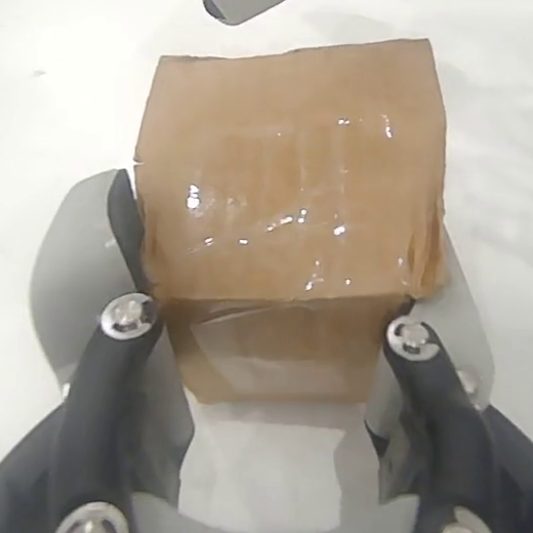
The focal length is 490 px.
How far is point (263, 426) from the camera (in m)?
0.164
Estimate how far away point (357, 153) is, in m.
0.120
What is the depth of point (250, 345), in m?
0.121
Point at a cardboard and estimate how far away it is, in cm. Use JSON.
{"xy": [287, 179], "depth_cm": 11.8}
